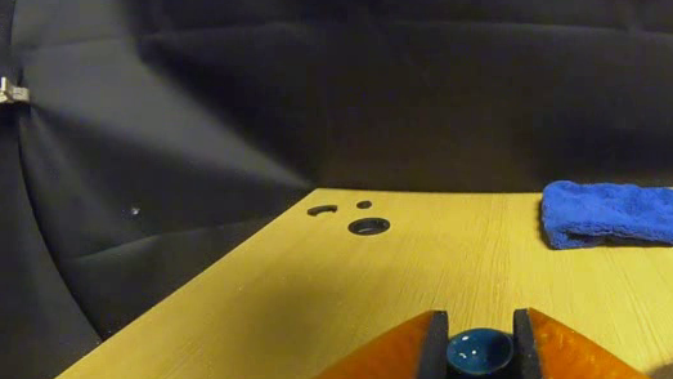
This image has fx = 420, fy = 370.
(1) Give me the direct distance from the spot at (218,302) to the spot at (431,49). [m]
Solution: approx. 0.374 metres
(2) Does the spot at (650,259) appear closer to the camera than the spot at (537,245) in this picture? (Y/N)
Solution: Y
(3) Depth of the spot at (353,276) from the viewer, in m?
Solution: approx. 0.384 metres
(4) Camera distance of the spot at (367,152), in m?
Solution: approx. 0.541 metres
